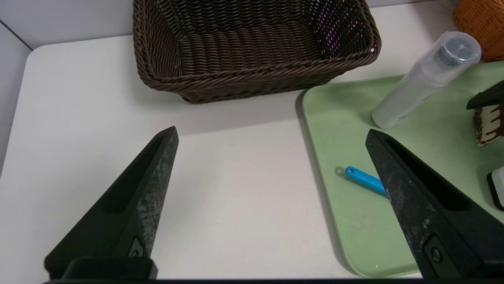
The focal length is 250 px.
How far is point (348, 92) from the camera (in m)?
0.399
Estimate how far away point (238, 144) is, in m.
0.365
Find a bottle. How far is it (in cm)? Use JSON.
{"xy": [425, 79], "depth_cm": 26.8}
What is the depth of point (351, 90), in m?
0.401
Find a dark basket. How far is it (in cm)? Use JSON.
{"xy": [252, 74], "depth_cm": 29.0}
